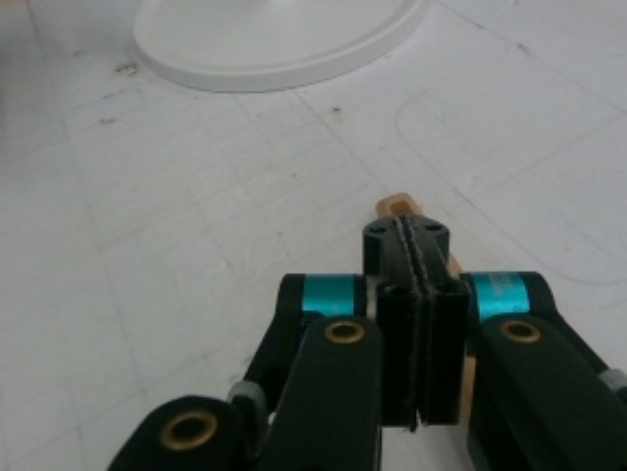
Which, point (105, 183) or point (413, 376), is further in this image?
point (105, 183)

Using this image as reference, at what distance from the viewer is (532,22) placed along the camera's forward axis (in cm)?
28.1

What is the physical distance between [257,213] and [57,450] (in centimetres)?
11.6

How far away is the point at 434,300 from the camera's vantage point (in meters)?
0.070

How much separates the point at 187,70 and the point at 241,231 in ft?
0.421

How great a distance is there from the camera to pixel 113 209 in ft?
0.783

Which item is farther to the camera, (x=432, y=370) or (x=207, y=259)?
(x=207, y=259)

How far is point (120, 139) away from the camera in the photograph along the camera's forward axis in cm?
27.4

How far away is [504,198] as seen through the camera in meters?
0.199

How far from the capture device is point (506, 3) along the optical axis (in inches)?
11.82

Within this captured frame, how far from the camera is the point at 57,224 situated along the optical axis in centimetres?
23.9

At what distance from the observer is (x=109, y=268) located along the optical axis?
0.215 metres

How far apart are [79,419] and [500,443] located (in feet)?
0.521

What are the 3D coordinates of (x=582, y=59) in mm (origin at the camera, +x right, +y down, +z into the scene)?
(150, -98, 250)

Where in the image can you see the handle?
(395, 207)

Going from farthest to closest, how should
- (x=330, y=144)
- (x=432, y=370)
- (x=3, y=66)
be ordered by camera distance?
(x=3, y=66) > (x=330, y=144) > (x=432, y=370)

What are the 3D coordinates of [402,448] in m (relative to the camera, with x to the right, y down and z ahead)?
(0.028, 0.067, 0.145)

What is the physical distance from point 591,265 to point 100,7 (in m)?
0.408
